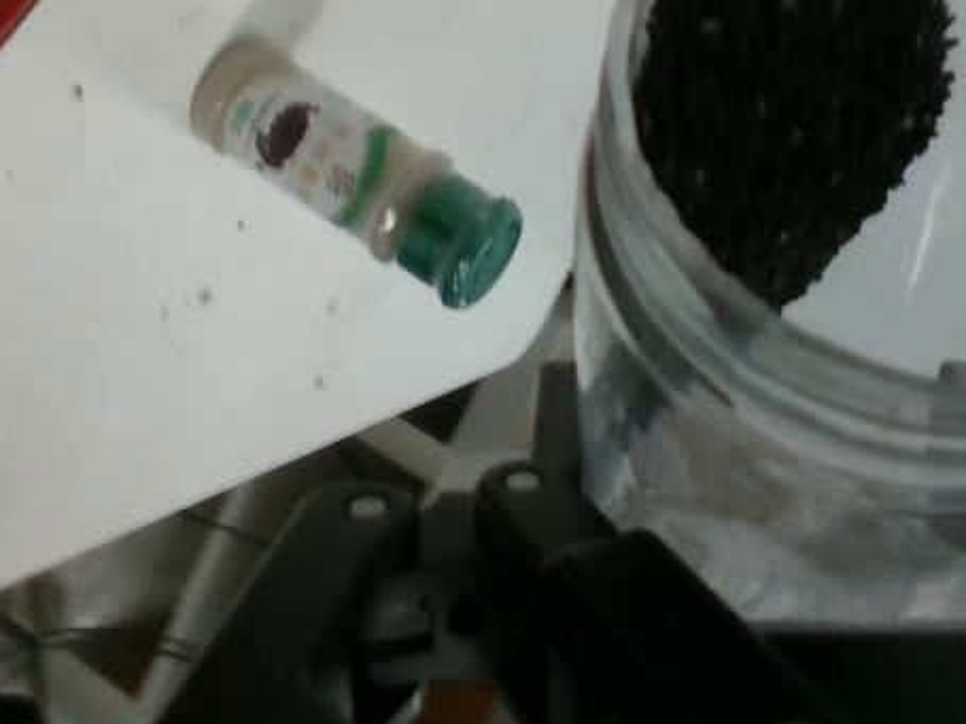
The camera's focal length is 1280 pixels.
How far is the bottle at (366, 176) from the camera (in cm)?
38.8
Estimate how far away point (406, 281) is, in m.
0.61
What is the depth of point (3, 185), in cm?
34.2
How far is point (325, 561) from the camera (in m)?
0.13
